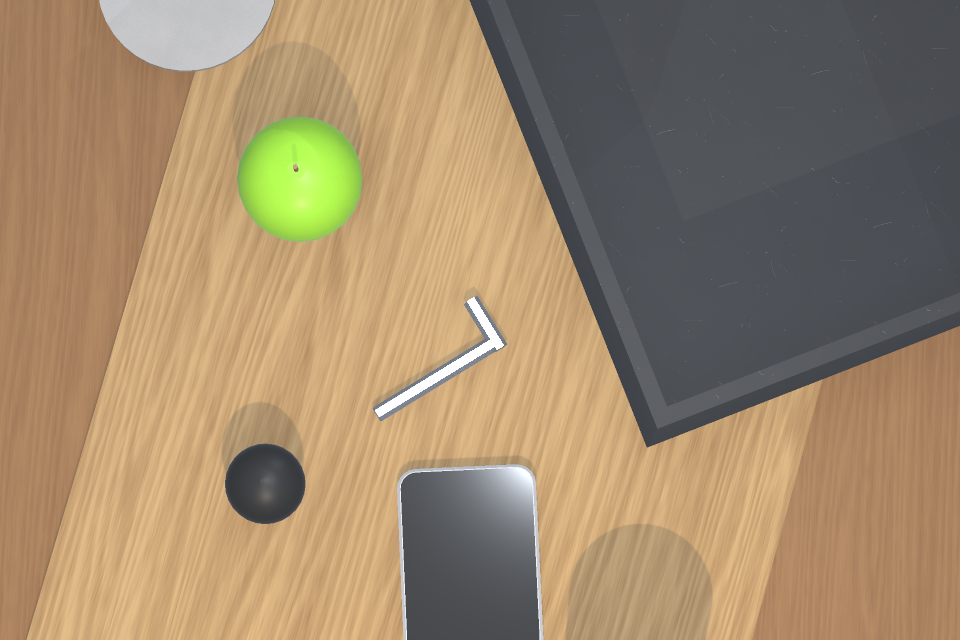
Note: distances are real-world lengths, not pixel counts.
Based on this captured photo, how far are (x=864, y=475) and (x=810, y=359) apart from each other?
13.8cm

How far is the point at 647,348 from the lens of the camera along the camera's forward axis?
1759mm

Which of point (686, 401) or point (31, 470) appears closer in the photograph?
point (686, 401)

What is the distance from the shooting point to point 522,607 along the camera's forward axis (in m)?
1.737

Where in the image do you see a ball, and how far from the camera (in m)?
(265, 483), 1.711 m

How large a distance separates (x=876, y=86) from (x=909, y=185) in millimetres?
57

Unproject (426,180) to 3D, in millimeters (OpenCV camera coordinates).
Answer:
(-29, -76, 1773)

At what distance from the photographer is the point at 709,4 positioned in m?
1.781

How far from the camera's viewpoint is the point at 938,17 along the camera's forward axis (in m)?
1.779

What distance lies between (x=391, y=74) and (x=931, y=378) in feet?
1.105

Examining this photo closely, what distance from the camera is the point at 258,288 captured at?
1767 mm

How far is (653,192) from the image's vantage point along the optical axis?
5.803 ft

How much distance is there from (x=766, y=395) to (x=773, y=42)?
0.203m

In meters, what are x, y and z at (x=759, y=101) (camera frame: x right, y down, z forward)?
(0.152, -0.119, 1.774)

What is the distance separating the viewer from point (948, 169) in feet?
5.804

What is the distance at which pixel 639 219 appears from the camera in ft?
5.797
